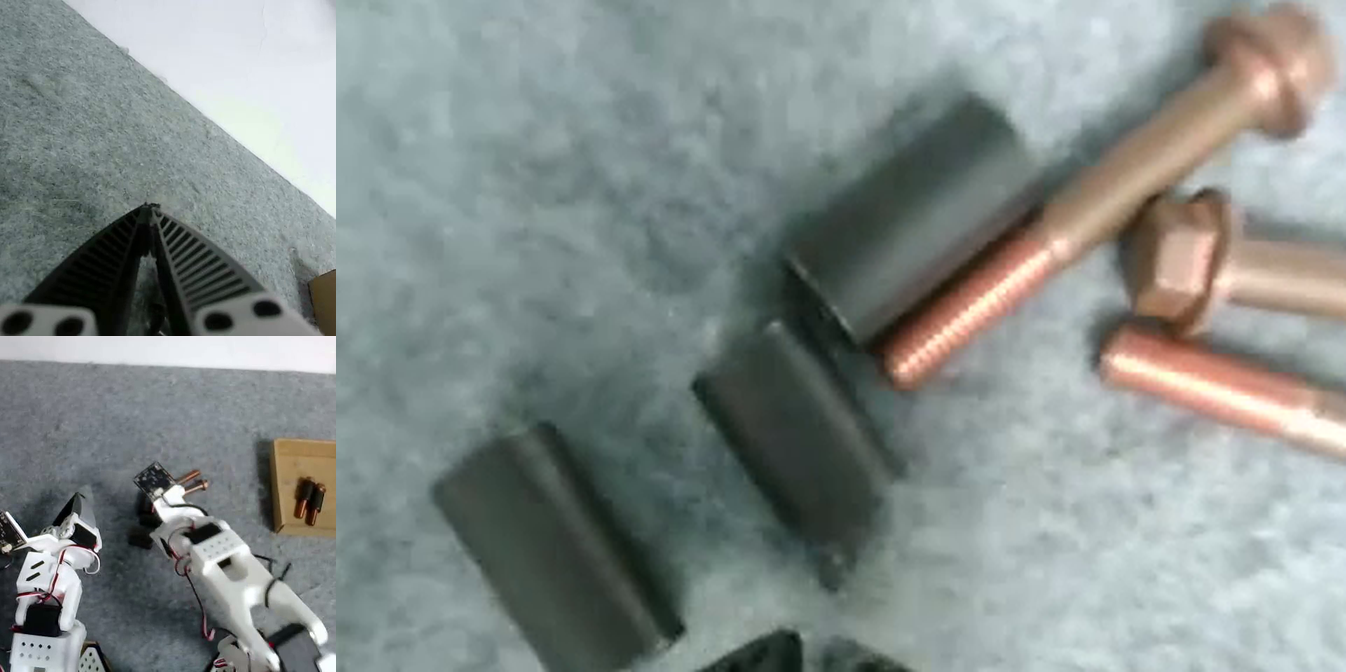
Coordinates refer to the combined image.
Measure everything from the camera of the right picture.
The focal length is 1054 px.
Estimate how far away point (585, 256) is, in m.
0.149
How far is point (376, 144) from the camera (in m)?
0.147
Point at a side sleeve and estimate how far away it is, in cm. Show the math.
Location: (554, 558)
Endpoints: (483, 444), (630, 665)
Apparent size = √((630 − 483)² + (665 − 444)²) = 265 px
Real size ≈ 3.4 cm
Distance = focal length × real size / apparent size = 1054 × 3.4 / 265 = 13.5 cm
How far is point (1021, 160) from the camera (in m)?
0.146
